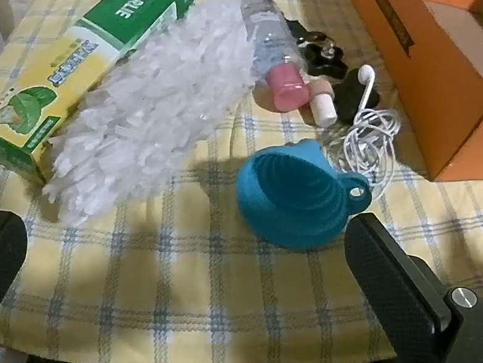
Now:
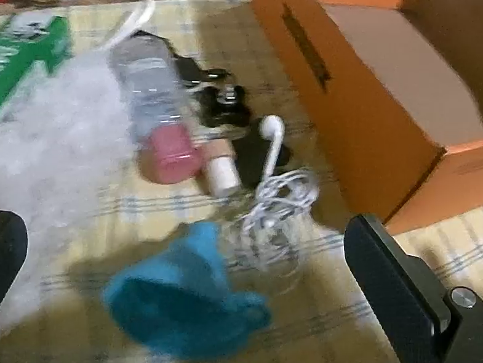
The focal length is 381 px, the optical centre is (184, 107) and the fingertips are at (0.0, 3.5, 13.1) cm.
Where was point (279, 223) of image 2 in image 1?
[370, 146]
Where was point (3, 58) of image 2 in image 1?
out of view
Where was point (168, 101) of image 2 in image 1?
[284, 45]
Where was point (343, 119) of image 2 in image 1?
[421, 79]
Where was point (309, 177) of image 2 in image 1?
[394, 116]
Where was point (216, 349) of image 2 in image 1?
[318, 239]
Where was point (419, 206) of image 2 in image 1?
[475, 151]
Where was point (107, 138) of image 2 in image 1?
[239, 63]
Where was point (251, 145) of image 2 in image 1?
[347, 90]
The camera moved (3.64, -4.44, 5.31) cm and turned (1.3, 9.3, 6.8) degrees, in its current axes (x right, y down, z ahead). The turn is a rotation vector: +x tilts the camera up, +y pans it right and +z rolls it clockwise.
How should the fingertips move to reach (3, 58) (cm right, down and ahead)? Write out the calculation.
Match in image 1: out of view, so can't triangulate
Estimated depth ≈ 25.2 cm
Right of the camera ≈ -13.1 cm
Down from the camera ≈ -3.6 cm
Offset = (right, down, depth) − fingertips = (-13.1, -3.6, 25.2) − (0.0, 3.5, 13.1) = (-13.1, -7.1, 12.1) cm
Is that point where the fingertips would close? no
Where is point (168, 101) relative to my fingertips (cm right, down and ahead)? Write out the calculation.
Match in image 1: (284, 45)
Lens distortion: small
Without the rotation = (284, 45) rotated by (-1.3, -9.3, -6.8) degrees = (213, 48)
Disparity in y = 48 − 101 = -53 px
Pixels from centre = 48 − 107 = -59 px
Depth = (focal length × move down − pixels from centre × move ahead) / disparity = (381 × (-4.44) − (-59) × 5.31) / (-53) = (-1691.64 − (-313.29)) / (-53) = -1378.35 / (-53) = 26.0 cm
Right of the camera = (x − centre x) × depth / focal length = (168 − 184) × 26.0 / 381 = -1.1 cm
Down from the camera = (y − centre y) × depth / focal length = (101 − 107) × 26.0 / 381 = -0.4 cm
Offset = (right, down, depth) − fingertips = (-1.1, -0.4, 26.0) − (0.0, 3.5, 13.1) = (-1.1, -3.9, 12.9) cm
Is that point where the fingertips would close? no
